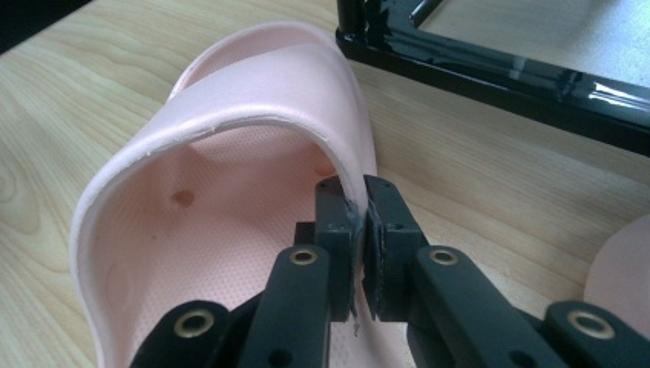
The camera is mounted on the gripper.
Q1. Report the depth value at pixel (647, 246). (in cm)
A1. 12.5 cm

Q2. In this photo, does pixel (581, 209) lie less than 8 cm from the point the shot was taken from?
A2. nope

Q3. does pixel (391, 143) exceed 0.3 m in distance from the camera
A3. nope

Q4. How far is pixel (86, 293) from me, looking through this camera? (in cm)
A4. 8.3 cm

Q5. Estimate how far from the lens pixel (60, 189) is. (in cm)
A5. 19.0 cm

